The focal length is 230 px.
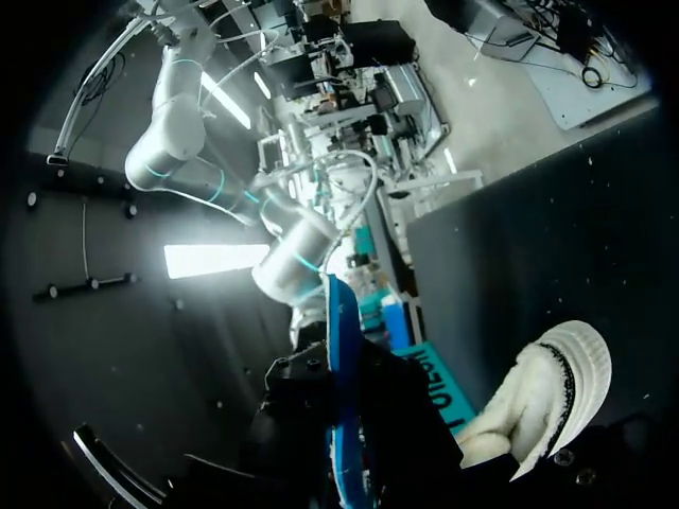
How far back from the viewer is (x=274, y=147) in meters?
4.34

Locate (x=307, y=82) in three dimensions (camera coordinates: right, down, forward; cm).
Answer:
(-34.1, -157.1, 148.7)

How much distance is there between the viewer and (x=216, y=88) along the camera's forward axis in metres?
2.36

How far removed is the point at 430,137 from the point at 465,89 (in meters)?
0.63

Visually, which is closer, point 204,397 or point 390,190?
point 390,190

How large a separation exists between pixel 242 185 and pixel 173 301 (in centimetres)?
244.2

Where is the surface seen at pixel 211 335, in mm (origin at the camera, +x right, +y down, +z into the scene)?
(-1858, 1033, 2581)

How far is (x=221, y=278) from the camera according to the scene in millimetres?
3080

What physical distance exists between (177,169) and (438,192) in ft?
6.37

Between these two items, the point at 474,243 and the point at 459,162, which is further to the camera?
the point at 459,162

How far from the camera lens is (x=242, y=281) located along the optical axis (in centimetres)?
360.2

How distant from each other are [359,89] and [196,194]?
4005 millimetres

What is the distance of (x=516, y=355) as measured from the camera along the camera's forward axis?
0.17 metres

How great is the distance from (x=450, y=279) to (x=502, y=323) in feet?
0.53

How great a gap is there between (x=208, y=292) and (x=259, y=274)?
2.99 m

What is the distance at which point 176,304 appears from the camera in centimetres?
211.5

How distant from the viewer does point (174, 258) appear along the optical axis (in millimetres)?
1605

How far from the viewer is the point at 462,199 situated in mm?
255

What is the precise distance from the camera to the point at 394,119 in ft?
5.78

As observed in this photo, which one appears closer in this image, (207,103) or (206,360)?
(206,360)

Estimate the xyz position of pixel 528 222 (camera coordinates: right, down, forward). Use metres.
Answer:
(0.149, -0.032, 0.136)

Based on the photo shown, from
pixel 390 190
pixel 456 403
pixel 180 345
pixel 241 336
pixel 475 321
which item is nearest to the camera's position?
pixel 475 321

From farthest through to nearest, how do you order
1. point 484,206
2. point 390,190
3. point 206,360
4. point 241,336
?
point 241,336
point 206,360
point 390,190
point 484,206
